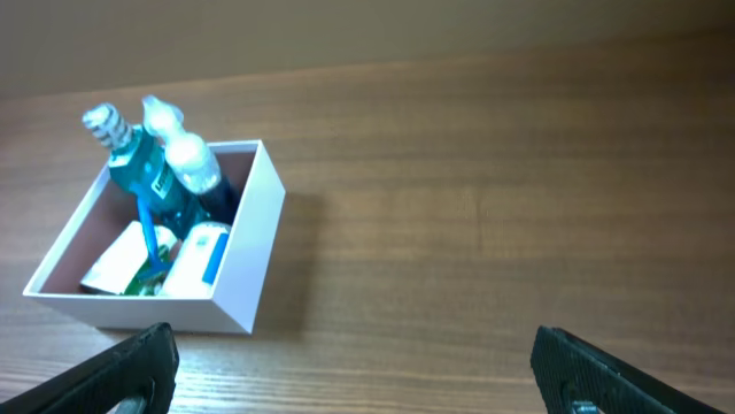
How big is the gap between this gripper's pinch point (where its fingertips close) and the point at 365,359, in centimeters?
28.2

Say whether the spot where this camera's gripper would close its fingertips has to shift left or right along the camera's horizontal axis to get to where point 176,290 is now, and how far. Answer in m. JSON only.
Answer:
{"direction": "left", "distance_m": 0.172}

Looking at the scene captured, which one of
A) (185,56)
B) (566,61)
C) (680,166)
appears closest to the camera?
(680,166)

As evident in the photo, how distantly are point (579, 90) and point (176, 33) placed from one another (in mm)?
652

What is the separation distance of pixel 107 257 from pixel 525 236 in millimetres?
457

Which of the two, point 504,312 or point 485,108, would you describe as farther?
point 485,108

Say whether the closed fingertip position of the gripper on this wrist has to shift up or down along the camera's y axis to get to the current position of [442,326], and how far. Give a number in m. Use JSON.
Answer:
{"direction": "down", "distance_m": 0.082}

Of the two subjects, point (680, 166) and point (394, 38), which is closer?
point (680, 166)

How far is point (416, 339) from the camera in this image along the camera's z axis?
0.36m

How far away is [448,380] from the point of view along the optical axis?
333 millimetres

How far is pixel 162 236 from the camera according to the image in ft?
1.35

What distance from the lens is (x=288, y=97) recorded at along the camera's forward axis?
2.051 ft

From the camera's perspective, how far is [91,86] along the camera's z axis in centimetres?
72.2

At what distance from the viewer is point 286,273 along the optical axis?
42.2 cm

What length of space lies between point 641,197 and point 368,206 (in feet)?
1.03

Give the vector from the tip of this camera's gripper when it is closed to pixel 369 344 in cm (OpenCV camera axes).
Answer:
(0.5, 10.0, 26.8)

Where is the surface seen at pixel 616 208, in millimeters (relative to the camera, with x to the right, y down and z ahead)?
(282, 3, 414)

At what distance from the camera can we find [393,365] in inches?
13.69

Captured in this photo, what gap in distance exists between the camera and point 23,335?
1.373 ft

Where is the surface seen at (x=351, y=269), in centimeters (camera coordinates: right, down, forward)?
(-1.3, 7.1, 41.4)

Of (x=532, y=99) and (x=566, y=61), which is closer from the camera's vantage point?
(x=532, y=99)

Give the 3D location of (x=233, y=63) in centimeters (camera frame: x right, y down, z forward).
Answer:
(-23.6, -25.6, 67.1)

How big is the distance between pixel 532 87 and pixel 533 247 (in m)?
0.28

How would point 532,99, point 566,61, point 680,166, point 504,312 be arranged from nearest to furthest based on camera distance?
point 504,312 < point 680,166 < point 532,99 < point 566,61

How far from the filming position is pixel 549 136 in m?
0.49

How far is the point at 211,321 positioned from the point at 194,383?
0.07m

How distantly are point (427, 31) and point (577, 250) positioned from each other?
0.41m
